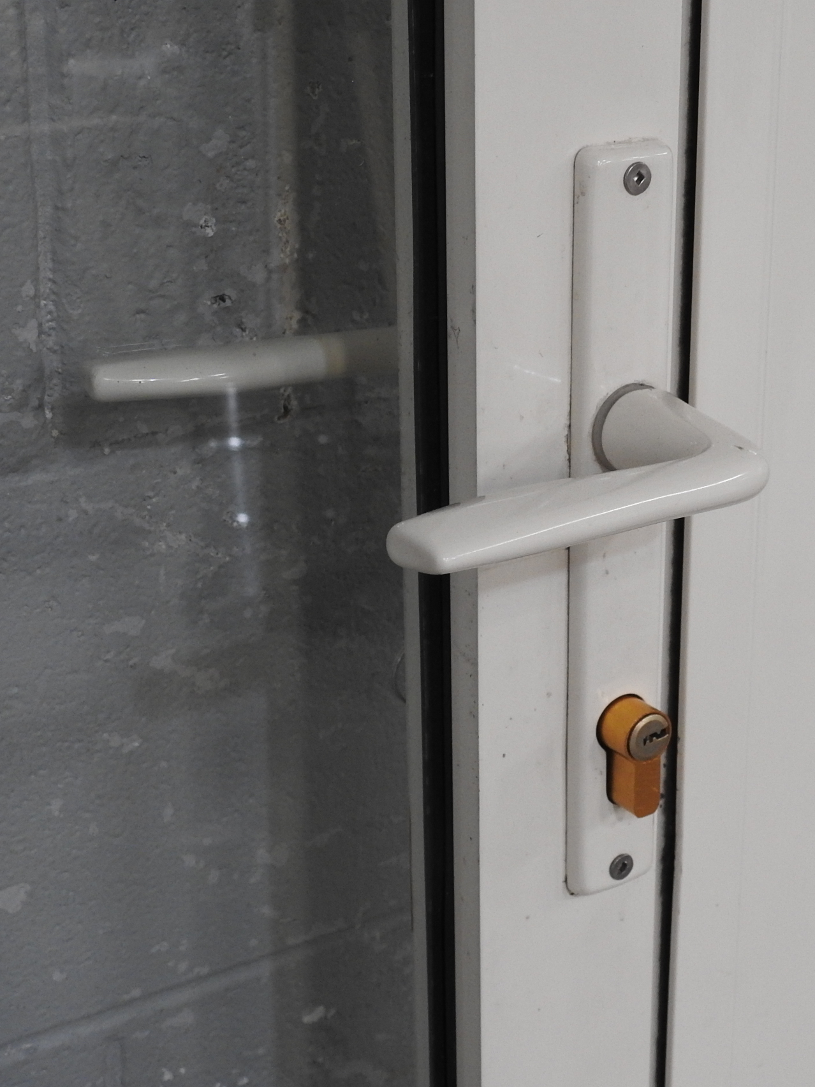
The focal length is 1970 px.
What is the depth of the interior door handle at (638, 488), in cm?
51.2
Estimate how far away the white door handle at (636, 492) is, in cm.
51.2
